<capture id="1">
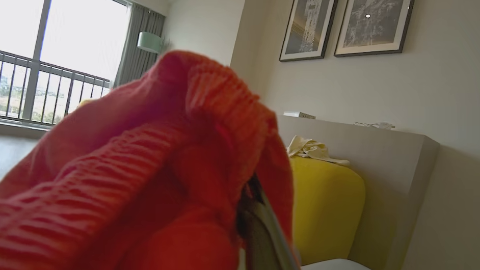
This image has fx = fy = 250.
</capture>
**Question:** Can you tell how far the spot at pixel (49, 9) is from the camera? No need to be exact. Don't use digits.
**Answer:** Two hundred seventy centimetres.

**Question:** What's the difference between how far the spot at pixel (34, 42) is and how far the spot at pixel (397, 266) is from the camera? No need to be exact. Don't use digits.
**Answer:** One hundred sixty-two centimetres.

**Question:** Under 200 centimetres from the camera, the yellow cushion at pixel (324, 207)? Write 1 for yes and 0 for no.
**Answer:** 1

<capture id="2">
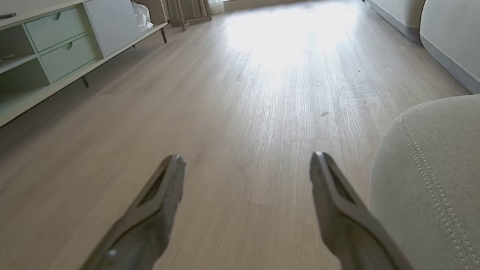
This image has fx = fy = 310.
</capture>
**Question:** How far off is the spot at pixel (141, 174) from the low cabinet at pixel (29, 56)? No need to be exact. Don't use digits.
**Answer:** Eighty-four centimetres.

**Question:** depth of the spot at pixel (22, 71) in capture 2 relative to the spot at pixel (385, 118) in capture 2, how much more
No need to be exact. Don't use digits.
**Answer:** Thirty-seven centimetres.

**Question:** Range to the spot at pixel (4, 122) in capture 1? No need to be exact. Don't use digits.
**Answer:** Two hundred fifty-nine centimetres.

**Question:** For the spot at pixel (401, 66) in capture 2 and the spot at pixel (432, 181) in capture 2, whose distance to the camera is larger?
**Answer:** The spot at pixel (401, 66) in capture 2.

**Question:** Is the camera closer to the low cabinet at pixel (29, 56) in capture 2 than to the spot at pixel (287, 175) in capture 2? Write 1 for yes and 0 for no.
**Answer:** 0

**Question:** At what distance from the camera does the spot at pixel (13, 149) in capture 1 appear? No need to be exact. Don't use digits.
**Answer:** Two hundred twenty-one centimetres.

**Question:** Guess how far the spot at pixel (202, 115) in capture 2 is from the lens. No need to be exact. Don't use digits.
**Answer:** One hundred thirty-one centimetres.

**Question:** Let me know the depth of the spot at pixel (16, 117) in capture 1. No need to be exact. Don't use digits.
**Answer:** Two hundred seventy-two centimetres.

